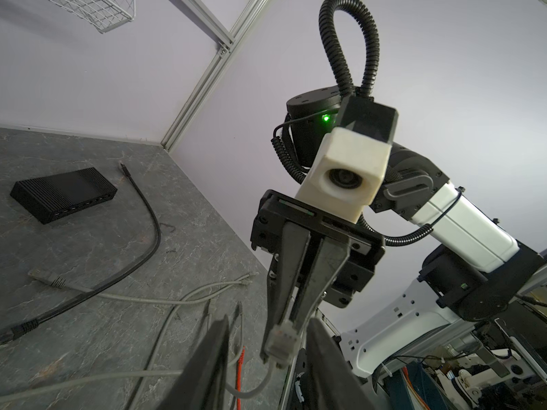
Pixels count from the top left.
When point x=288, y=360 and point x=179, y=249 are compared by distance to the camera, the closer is point x=288, y=360.
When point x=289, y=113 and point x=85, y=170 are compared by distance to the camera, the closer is point x=289, y=113.
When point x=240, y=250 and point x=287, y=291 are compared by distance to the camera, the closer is point x=287, y=291.
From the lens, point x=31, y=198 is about 13.3 in away.
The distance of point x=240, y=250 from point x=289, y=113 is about 21.2 in.
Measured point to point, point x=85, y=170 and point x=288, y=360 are 20.3 in apart.
